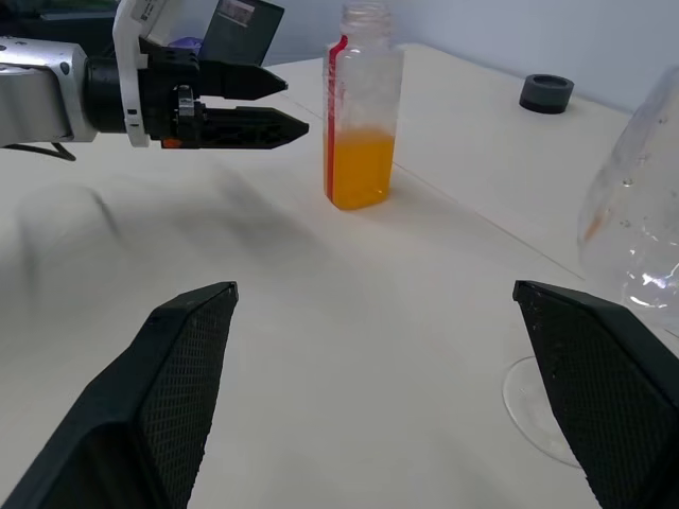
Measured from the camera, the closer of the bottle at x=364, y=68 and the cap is the bottle.
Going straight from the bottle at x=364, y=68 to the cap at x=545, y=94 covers 38.8 centimeters.
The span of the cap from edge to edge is 6.2 centimeters.
